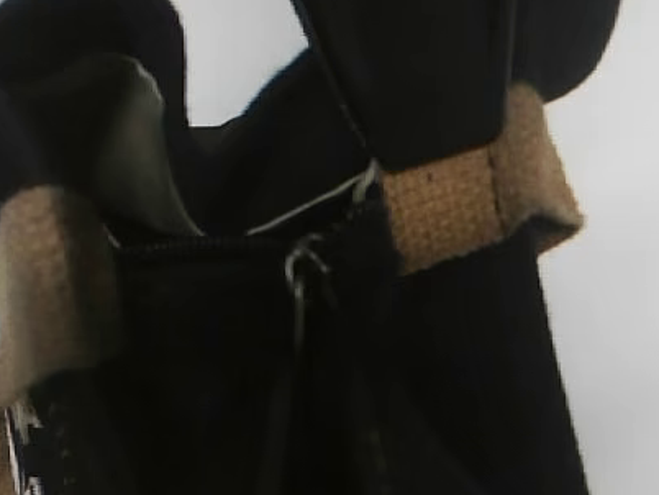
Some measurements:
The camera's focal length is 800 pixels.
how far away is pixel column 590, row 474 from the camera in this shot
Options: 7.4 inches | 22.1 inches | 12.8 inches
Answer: 12.8 inches
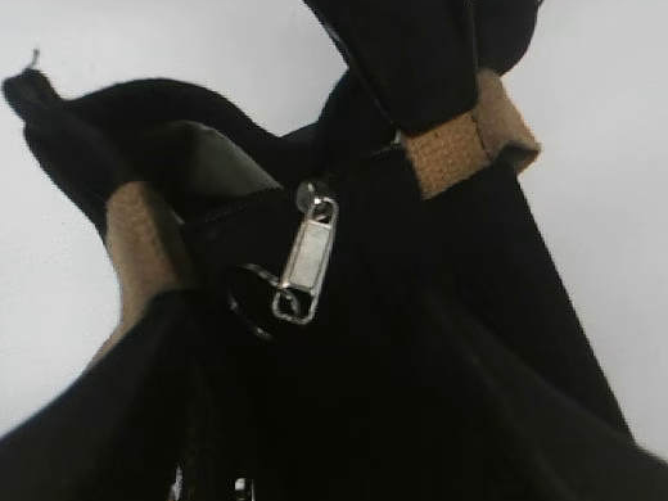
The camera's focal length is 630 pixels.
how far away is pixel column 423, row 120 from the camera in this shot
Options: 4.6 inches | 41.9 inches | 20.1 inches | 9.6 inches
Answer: 4.6 inches
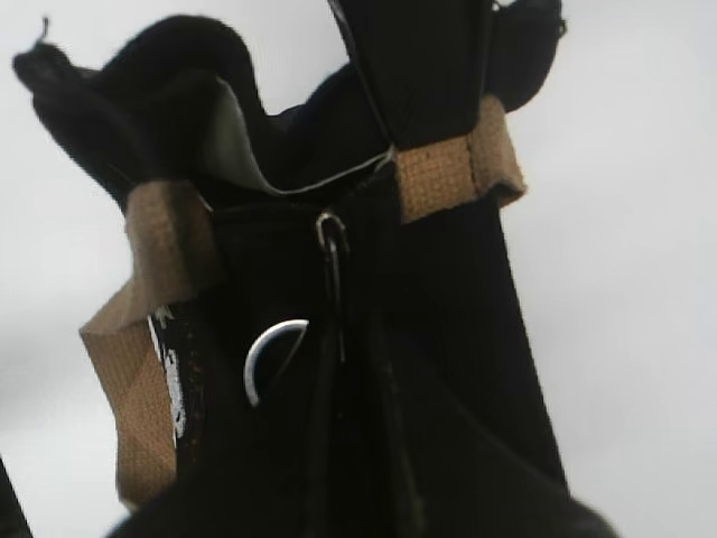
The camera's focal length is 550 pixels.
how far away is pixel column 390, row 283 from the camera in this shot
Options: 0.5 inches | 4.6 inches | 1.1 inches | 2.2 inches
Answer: 4.6 inches
